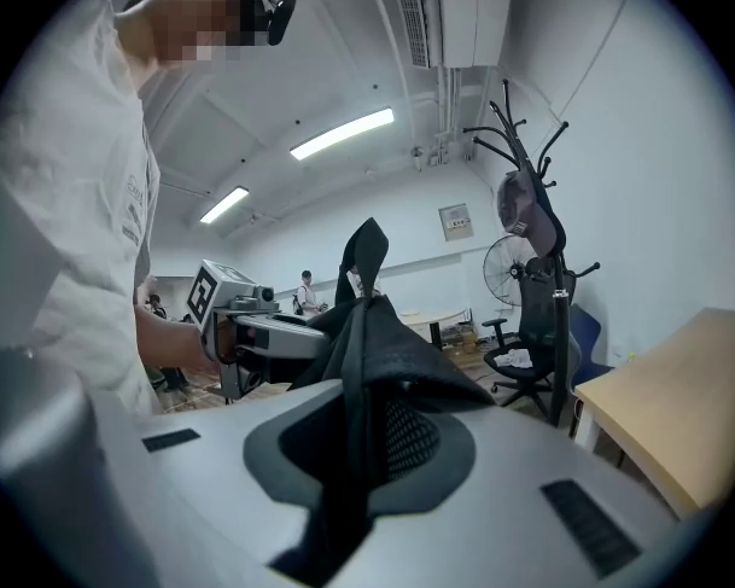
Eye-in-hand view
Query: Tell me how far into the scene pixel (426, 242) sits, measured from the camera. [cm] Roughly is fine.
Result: 284 cm
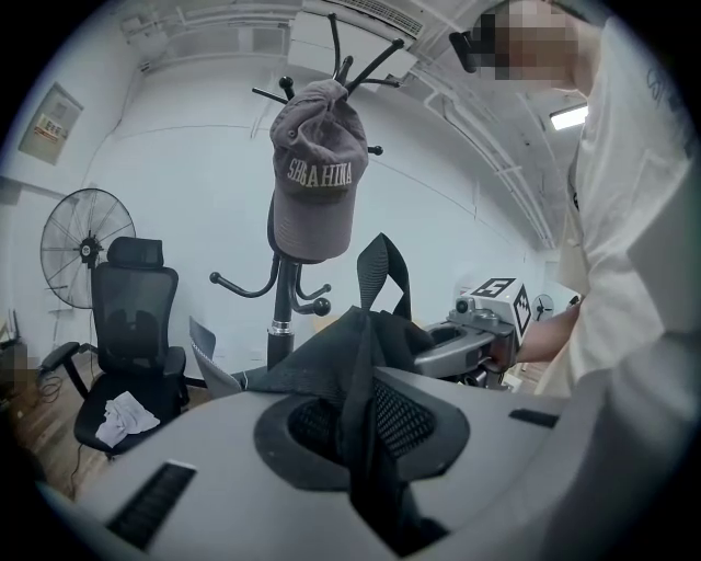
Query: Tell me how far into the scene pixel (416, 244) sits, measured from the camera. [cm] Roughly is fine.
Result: 156 cm
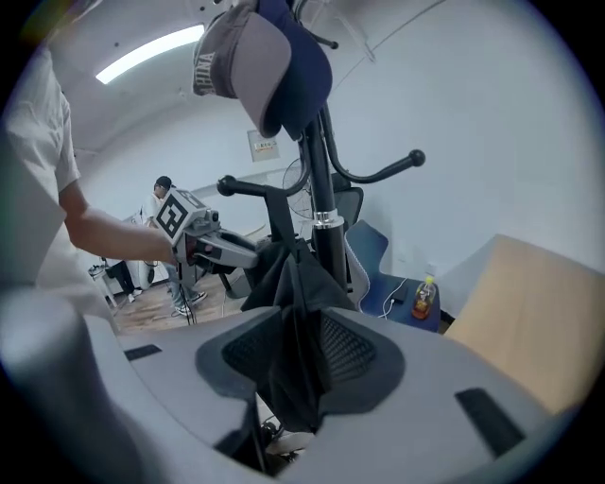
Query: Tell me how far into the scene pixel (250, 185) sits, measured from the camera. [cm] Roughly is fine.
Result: 14 cm
